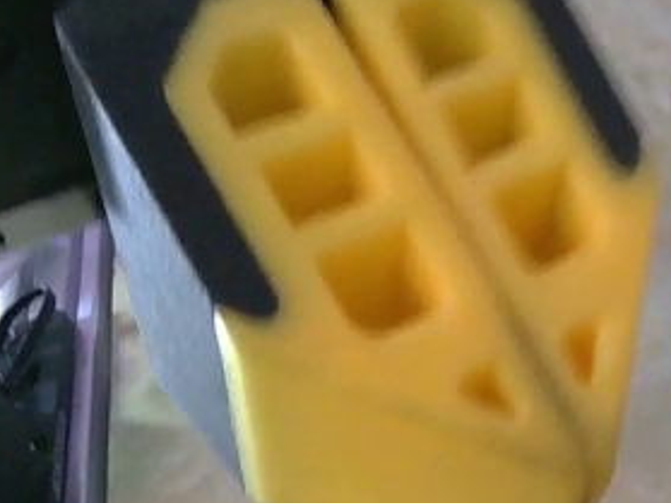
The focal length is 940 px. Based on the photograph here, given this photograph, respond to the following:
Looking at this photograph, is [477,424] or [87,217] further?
[87,217]

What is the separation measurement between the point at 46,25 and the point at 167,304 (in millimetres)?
39

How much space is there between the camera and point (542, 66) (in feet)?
0.34

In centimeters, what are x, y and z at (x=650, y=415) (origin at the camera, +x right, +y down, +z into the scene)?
(11.4, 5.9, 32.7)

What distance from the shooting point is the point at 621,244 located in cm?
9.8

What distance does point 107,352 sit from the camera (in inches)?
18.98

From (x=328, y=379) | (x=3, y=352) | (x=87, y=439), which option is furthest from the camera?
(x=3, y=352)

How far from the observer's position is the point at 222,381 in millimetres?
95

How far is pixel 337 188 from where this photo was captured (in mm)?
100

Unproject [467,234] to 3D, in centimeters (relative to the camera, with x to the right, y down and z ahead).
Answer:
(1.3, -0.2, 9.5)

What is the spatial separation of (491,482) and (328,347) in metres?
0.02

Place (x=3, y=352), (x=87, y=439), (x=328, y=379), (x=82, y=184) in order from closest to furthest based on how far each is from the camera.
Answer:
1. (x=328, y=379)
2. (x=82, y=184)
3. (x=87, y=439)
4. (x=3, y=352)

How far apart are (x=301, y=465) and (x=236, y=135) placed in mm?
33

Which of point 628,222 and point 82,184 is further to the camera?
point 82,184

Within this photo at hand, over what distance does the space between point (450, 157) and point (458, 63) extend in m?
0.02

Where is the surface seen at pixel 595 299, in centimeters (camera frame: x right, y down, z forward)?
(2.7, 0.5, 9.5)

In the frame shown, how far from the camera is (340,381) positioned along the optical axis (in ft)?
0.28

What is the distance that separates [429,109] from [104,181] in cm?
3.7

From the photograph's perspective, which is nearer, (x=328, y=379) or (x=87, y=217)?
(x=328, y=379)

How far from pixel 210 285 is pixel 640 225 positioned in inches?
1.81

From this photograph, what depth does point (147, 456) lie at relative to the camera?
410 millimetres

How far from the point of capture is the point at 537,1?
0.11m

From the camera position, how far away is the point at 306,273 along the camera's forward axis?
90 millimetres
